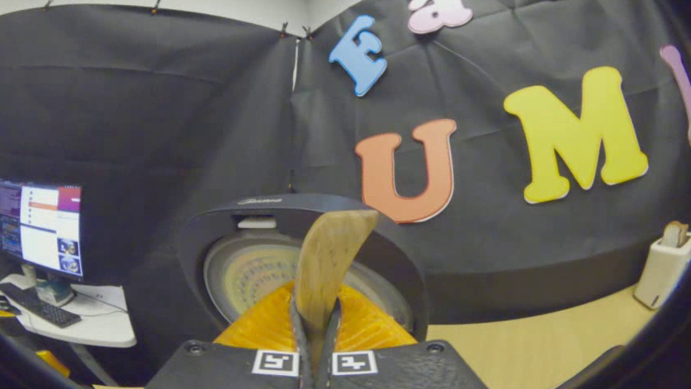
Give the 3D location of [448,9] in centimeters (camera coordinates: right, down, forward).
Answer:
(39.6, -72.2, 69.7)

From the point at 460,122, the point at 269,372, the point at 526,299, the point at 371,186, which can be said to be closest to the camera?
the point at 269,372

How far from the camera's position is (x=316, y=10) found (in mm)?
2003

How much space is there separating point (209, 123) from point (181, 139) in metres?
0.147

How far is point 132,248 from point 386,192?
0.981m

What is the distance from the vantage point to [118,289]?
746 mm

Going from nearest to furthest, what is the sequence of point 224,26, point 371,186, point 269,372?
1. point 269,372
2. point 371,186
3. point 224,26

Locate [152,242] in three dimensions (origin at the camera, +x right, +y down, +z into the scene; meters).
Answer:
(-0.718, 0.219, 0.821)

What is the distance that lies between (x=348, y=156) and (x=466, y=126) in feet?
1.414

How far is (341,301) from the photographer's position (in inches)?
4.68

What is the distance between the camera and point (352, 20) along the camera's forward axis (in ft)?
3.405

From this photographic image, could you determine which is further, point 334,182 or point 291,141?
point 291,141

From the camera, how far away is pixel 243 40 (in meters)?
1.130

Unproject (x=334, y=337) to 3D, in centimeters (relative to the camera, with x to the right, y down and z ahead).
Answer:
(-0.2, 6.1, 9.0)

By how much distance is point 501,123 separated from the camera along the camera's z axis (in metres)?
0.613

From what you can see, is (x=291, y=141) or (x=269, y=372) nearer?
(x=269, y=372)

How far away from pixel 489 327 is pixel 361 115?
2.889ft

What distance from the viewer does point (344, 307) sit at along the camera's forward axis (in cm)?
11.4

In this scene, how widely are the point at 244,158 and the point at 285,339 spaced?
1071 millimetres

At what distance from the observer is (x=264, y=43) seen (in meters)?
1.217

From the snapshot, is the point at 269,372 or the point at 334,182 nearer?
the point at 269,372

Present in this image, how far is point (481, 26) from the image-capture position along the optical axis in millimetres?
621

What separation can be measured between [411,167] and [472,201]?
22.2 centimetres
